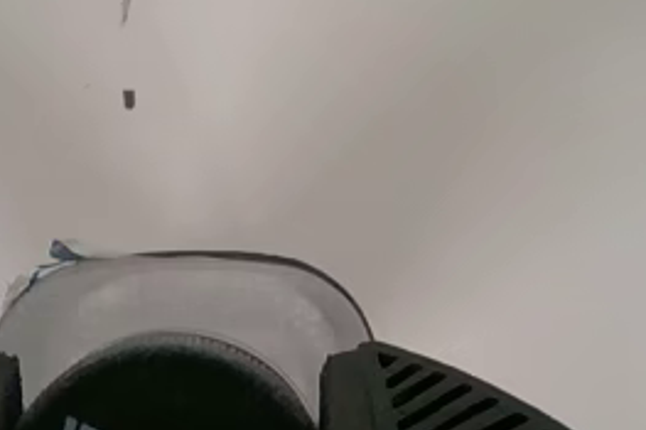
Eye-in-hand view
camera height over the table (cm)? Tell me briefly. The camera is at 33 cm.
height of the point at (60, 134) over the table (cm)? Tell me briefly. Its height is 0 cm.
